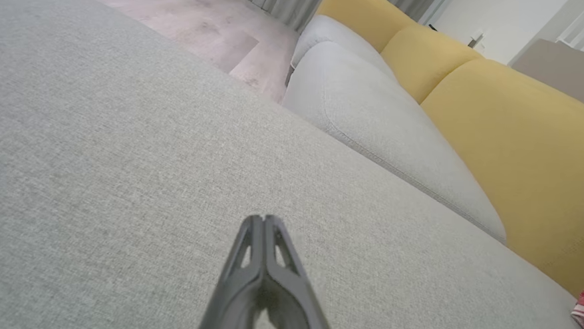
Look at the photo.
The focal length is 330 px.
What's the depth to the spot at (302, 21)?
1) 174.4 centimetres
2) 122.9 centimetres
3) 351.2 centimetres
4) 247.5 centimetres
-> 3)
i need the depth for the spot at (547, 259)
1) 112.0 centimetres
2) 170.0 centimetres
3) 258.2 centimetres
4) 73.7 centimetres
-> 4)
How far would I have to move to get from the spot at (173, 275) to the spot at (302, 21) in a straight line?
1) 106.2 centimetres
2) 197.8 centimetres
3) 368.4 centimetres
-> 3)
